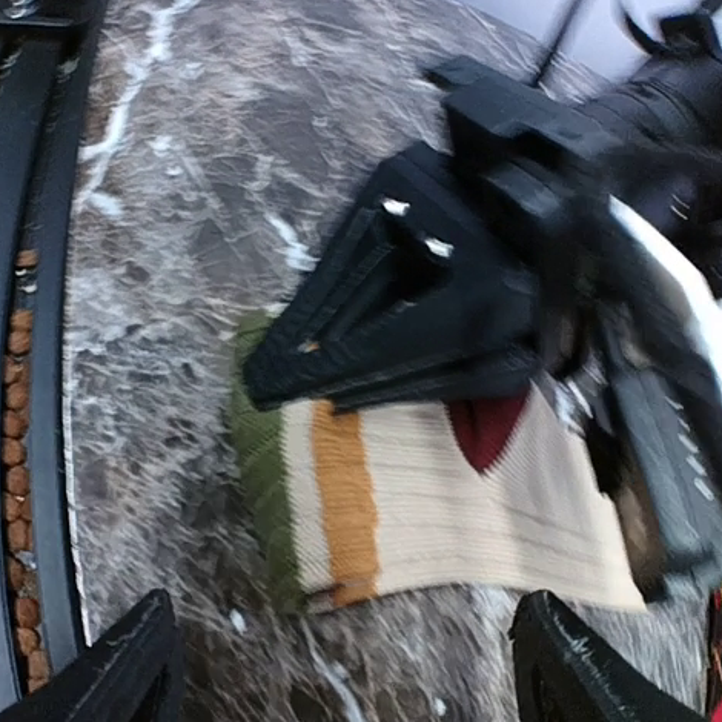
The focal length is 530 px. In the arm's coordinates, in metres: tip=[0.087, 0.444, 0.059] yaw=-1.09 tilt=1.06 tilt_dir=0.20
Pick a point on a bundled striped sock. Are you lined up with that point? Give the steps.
Bundled striped sock: at (372, 506)
Where the gripper would land if lowered vertically: (272, 626)
Error right in the image ≈ 0.027 m
Error up in the image ≈ 0.038 m
Image right, in the arm's axes = (cos(yaw), sin(yaw)) = (cos(-1.09), sin(-1.09)) = (0.462, -0.887)
Image up, in the arm's axes = (-sin(yaw), cos(yaw)) = (0.887, 0.462)
Move = error right × image right + error up × image up = 0.027 × (0.462, -0.887) + 0.038 × (0.887, 0.462) = (0.046, -0.006) m
Target = tip + move = (0.087, 0.444) + (0.046, -0.006) = (0.133, 0.438) m
Distance to move = √(0.046² + (-0.006)²) = 0.046 m
Lined up (within 0.02 m)? 0.046 ≥ 0.02, so no
